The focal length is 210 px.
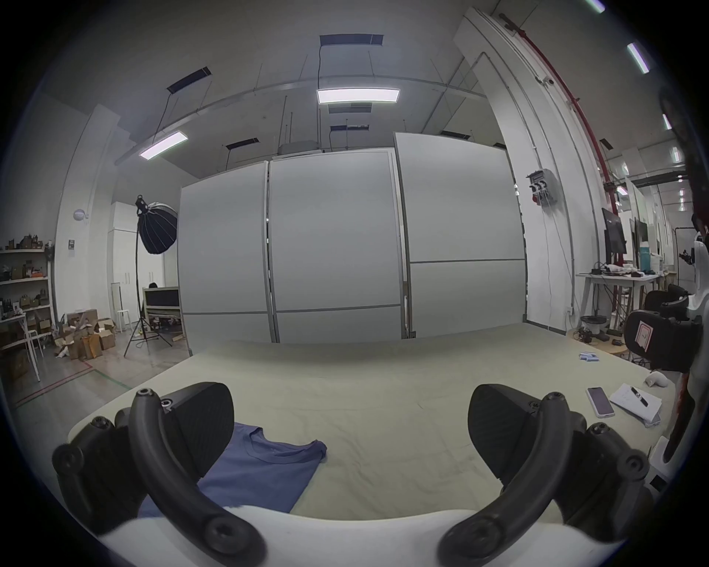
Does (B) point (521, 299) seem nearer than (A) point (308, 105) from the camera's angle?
Yes

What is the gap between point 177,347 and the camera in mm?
2193

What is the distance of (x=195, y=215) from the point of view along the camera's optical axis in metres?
1.457

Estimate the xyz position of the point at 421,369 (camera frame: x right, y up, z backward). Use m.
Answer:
(0.265, -0.334, -0.758)

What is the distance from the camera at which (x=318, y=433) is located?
0.441 m

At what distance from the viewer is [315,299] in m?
1.526

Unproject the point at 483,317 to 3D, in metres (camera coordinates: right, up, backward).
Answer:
(1.079, -0.275, -1.539)

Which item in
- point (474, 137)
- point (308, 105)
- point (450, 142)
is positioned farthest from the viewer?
point (474, 137)

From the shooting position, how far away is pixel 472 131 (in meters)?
5.313

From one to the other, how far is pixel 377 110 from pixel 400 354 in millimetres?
6734

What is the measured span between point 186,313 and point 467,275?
2460 mm

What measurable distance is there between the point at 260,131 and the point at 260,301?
6531 mm

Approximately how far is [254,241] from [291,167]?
26.06 inches

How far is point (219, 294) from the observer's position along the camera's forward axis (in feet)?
4.939

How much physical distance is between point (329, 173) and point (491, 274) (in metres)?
1.550

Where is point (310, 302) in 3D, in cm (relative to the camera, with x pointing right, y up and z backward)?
(-32.7, -13.0, -152.6)

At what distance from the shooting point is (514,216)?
1.504 meters

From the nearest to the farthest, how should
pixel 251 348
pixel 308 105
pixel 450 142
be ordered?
pixel 251 348 → pixel 450 142 → pixel 308 105

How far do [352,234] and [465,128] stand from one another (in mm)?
7244

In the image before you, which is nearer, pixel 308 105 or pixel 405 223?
pixel 405 223

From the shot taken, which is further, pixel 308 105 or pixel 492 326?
pixel 308 105

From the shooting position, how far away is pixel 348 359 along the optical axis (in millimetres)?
915

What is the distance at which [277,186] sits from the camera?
57.78 inches
